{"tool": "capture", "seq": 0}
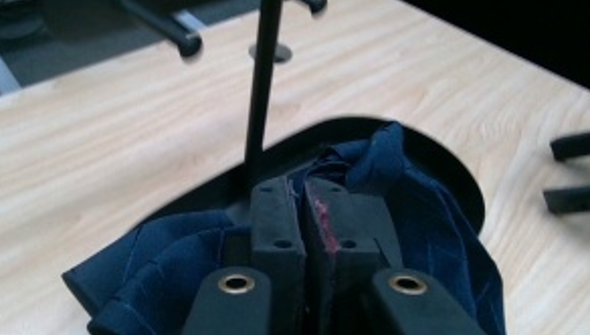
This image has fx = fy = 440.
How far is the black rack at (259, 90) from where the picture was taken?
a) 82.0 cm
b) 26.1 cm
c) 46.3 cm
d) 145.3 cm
b)
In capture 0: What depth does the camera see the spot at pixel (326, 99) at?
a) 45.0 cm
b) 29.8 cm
a)
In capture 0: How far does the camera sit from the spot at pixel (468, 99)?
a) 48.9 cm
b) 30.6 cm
a)
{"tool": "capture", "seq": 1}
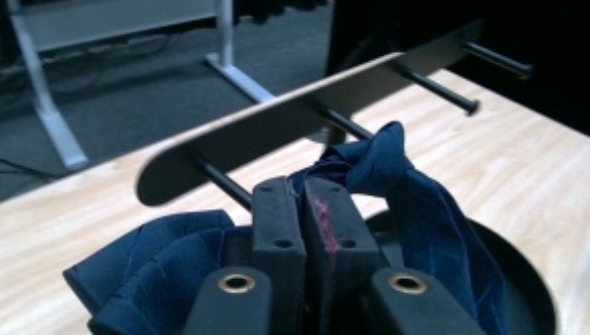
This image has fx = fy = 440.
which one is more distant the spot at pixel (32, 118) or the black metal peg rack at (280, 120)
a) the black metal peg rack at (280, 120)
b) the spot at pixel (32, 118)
b)
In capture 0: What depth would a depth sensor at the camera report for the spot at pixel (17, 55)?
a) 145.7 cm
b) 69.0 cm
a)
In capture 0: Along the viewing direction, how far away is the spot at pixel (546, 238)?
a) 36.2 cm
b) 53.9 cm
a)
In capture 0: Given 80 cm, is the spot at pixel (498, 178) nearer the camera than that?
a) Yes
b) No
a)
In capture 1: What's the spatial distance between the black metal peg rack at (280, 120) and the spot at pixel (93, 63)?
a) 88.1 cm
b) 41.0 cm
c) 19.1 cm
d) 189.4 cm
d)
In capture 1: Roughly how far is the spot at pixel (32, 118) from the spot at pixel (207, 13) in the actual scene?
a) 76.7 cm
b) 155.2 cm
a)
